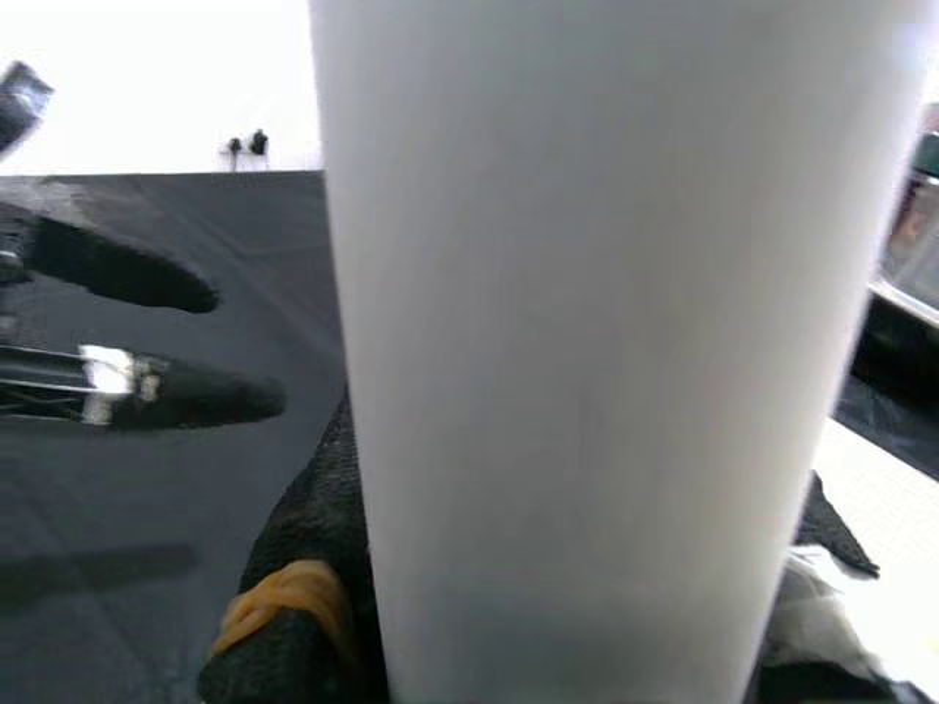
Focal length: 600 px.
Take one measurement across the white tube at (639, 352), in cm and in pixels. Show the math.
Physical size ~ 4.5 cm
Edges: (348, 352), (847, 352)
Size in pixels = 847 - 348 = 499 px
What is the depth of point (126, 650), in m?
0.213
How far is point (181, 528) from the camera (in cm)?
25.7
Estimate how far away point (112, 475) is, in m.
0.263
